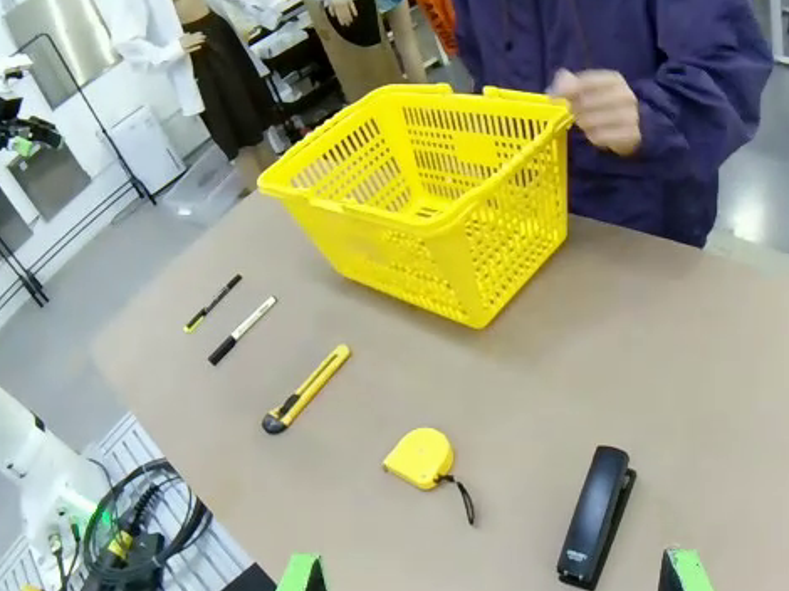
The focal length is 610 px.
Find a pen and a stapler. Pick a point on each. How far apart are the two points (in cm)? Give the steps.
Pen: at (222, 351), depth ≈ 82.5 cm
Stapler: at (610, 479), depth ≈ 49.6 cm
Difference in the image plane ≈ 49.9 cm
Depth difference = 82.5 - 49.6 = 32.9 cm
Distance = √(difference in the image plane² + depth difference²) = √(49.9² + 32.9²) = 59.8 cm
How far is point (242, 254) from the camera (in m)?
1.00
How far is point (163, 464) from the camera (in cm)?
91.2
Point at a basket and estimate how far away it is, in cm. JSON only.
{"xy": [427, 192], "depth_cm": 90.7}
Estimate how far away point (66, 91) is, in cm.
307.3
